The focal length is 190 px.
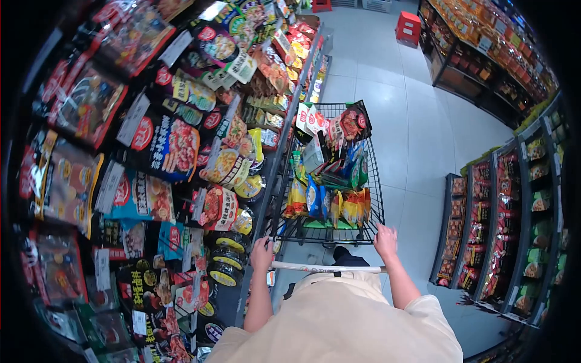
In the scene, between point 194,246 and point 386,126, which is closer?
point 194,246

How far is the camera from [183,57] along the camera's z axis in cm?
42.7

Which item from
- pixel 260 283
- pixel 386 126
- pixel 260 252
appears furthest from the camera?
pixel 386 126

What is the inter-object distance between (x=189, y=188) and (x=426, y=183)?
1.891 meters

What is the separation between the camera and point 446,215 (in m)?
1.271

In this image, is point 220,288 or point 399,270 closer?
point 399,270

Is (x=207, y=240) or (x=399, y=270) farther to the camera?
(x=207, y=240)

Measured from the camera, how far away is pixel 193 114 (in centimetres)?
53.9

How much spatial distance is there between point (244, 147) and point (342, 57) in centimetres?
191.2

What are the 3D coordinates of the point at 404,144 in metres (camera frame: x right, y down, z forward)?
(1.150, -0.430, 1.606)

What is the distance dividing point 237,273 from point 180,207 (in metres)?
0.517

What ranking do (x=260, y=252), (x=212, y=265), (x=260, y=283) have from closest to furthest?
(x=260, y=283), (x=260, y=252), (x=212, y=265)

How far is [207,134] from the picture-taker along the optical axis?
0.683 meters

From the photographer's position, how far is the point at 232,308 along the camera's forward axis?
3.010 feet

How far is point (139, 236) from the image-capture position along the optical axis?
476 mm

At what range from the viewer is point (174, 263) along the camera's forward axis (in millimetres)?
624

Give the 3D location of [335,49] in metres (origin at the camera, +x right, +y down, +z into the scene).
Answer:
(0.580, -1.814, 1.913)

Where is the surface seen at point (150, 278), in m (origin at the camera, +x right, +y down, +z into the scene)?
(-0.517, 0.338, 0.470)

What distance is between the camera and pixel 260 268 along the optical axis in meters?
0.586

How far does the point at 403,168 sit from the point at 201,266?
1.806 m

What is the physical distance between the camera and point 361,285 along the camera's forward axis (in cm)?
41.6

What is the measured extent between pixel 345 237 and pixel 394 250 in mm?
905

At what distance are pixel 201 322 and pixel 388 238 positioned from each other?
1.316m
